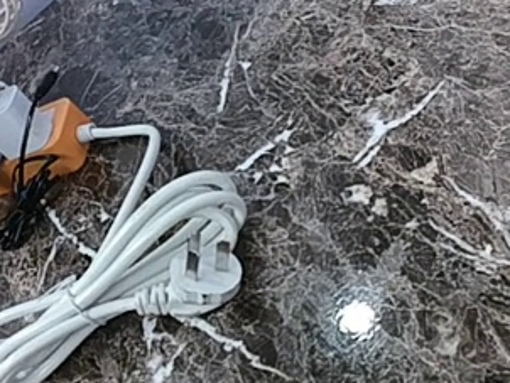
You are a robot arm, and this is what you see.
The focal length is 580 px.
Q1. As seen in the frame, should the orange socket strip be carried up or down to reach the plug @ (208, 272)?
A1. down

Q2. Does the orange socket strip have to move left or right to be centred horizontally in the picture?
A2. right

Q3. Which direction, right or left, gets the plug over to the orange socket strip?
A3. left

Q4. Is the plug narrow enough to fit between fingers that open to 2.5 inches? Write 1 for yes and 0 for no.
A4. 1

